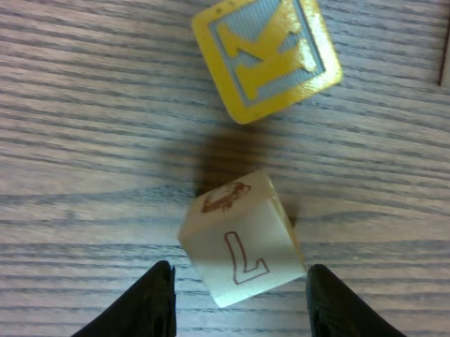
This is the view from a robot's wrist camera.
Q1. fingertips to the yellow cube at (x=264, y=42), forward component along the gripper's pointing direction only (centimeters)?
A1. 0.8 cm in the pointing direction.

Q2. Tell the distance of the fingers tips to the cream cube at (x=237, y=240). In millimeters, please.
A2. That's about 15 mm.

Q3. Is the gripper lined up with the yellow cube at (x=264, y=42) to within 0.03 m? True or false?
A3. False

